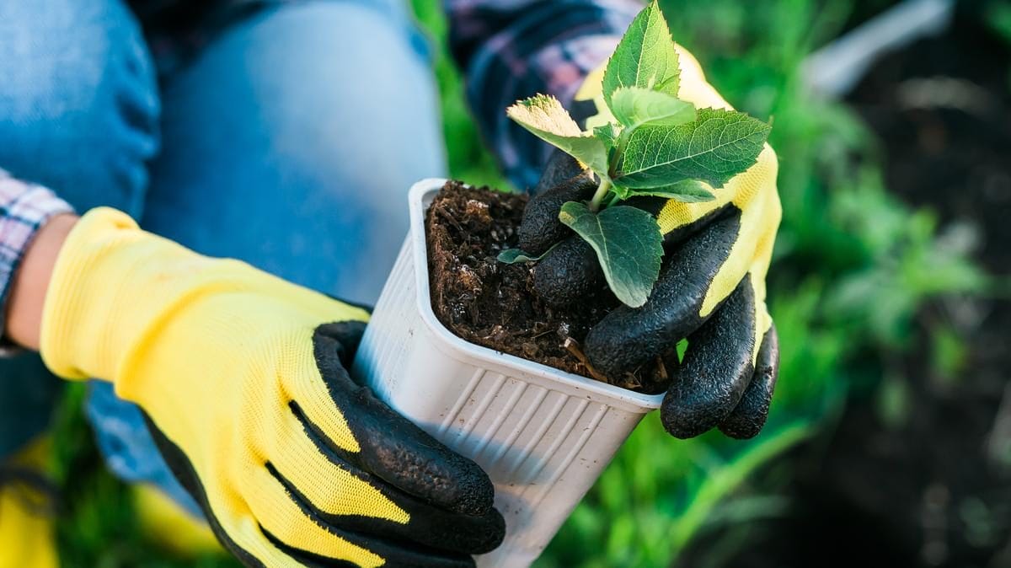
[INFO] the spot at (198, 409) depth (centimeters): 56.3
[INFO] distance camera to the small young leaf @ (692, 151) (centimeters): 49.4
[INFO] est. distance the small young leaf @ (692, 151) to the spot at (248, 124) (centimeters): 33.7
